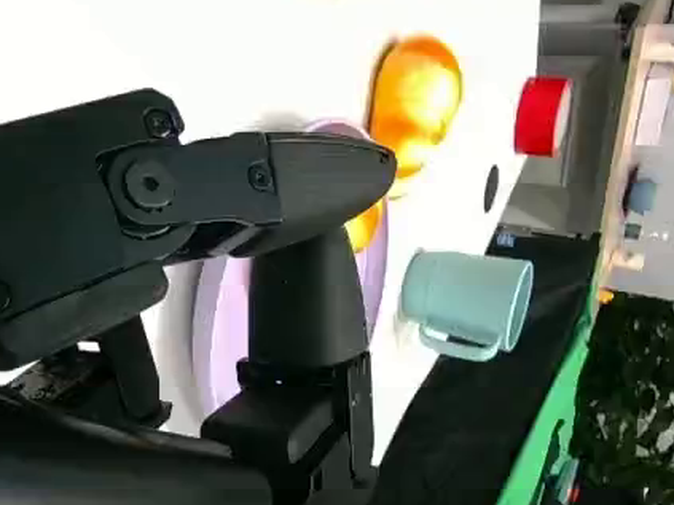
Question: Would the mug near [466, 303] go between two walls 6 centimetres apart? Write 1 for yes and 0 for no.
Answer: 0

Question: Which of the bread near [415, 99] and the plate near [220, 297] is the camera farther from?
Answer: the bread

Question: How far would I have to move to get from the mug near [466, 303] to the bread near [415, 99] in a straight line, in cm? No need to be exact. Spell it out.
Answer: nineteen centimetres

